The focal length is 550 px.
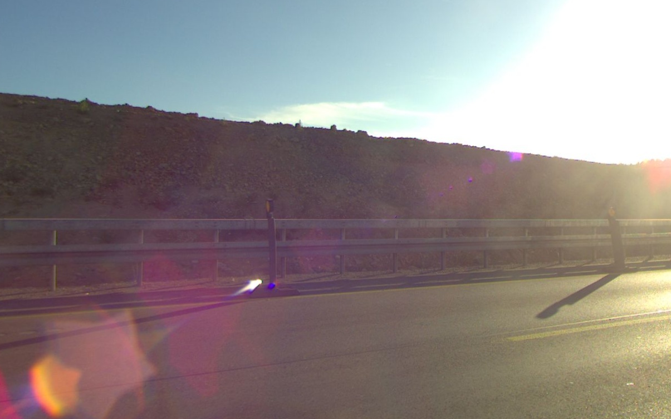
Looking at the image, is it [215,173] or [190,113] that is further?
[190,113]

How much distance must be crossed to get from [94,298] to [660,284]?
943cm

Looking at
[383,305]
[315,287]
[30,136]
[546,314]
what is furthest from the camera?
[30,136]

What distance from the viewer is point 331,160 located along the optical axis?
21.0 m

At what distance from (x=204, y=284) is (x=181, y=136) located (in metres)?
10.5

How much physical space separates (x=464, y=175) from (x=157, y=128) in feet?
39.4

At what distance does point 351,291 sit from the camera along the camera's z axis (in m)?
8.93

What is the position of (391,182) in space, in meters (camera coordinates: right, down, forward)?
(2.16, -0.99, 20.79)

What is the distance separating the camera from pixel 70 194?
50.1ft

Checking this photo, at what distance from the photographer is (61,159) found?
1655 cm

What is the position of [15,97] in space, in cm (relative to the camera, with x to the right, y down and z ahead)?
(-985, -337, 1857)

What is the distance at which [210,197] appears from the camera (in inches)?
656

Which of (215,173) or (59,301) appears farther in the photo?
(215,173)

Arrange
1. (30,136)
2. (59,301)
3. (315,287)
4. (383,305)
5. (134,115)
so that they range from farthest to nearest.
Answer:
(134,115) → (30,136) → (315,287) → (59,301) → (383,305)

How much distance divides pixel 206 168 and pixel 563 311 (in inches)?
530

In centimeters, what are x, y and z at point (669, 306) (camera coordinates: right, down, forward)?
(494, 139, 756)

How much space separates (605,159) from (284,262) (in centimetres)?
2285

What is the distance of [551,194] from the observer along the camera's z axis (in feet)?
77.7

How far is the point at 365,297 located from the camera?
830cm

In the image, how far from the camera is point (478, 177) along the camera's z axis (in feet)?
75.7

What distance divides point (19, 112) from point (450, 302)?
15.6m

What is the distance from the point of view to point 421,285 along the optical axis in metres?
9.43
